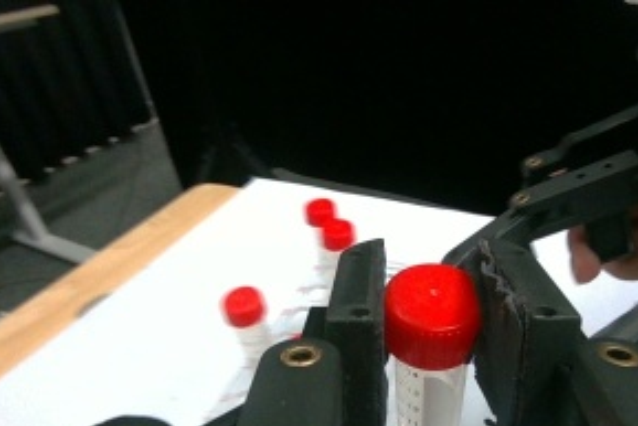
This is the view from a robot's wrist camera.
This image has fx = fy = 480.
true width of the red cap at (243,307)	2.0cm
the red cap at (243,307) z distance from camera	24.1cm
